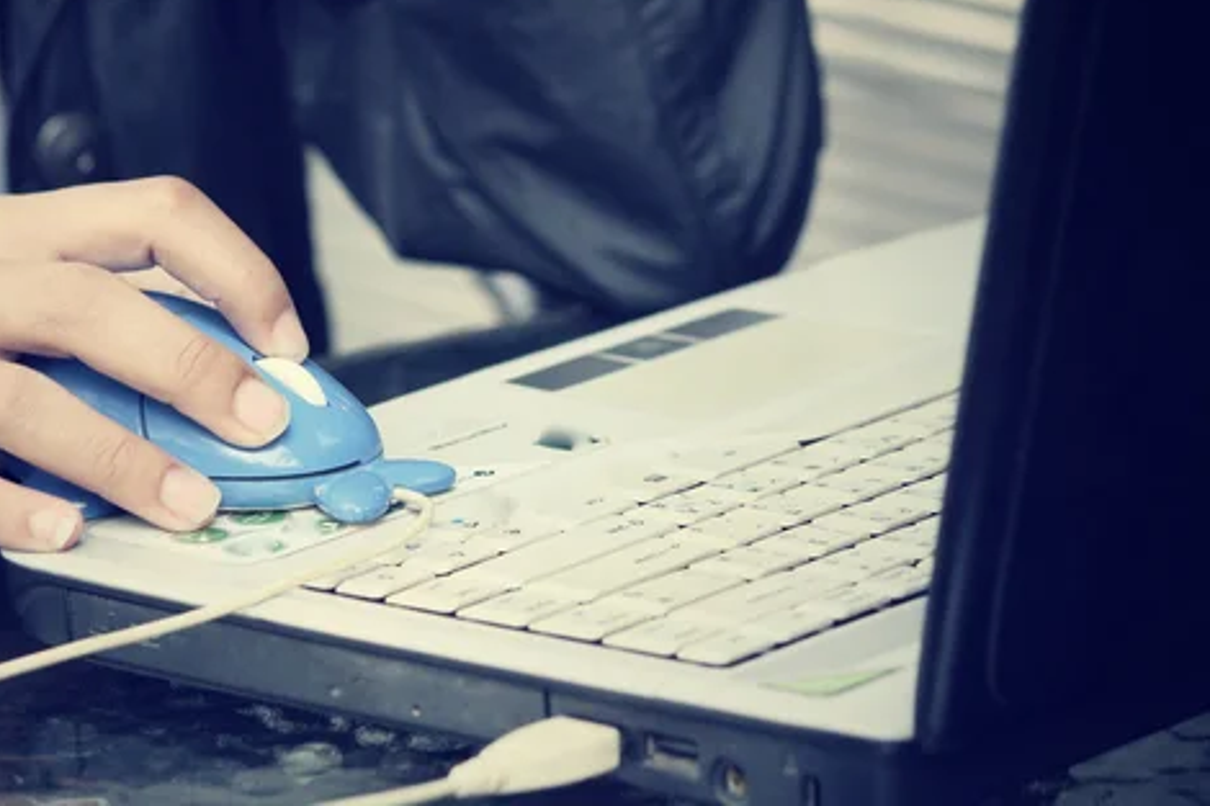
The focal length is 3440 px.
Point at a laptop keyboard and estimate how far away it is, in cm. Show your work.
Position in the image: (688, 544)
Edge pixels: (312, 585), (940, 503)
Apparent size = √((940 - 312)² + (585 - 503)²) = 633 px
Physical size ≈ 14.9 cm
Depth = focal length × physical size / apparent size = 3440 × 14.9 / 633 = 81.0 cm
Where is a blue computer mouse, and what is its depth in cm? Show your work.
Position in the image: (269, 472)
Edge pixels: (27, 364), (449, 477)
Apparent size = √((449 - 27)² + (477 - 364)²) = 437 px
Physical size ≈ 10.7 cm
Depth = focal length × physical size / apparent size = 3440 × 10.7 / 437 = 84.2 cm
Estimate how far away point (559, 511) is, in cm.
84.1
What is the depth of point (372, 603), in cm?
79.0
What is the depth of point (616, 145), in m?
1.210
